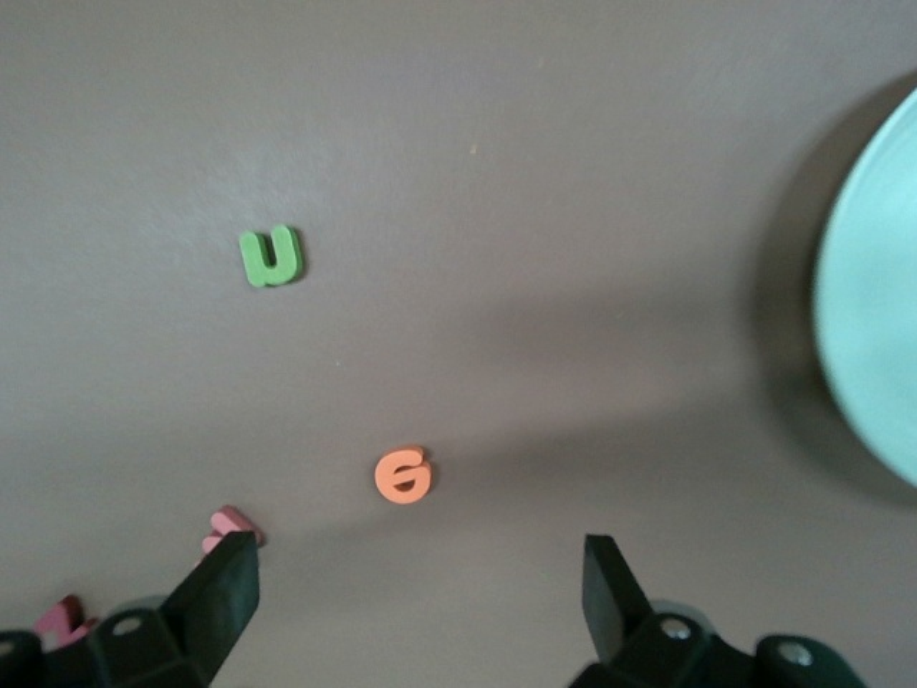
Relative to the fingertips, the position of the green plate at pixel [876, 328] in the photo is higher.
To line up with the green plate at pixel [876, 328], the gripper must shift right.
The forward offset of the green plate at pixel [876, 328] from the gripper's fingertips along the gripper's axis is 2.9 inches.
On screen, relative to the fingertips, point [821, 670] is lower.
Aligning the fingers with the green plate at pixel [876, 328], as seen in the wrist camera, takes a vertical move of 2.3 inches up.
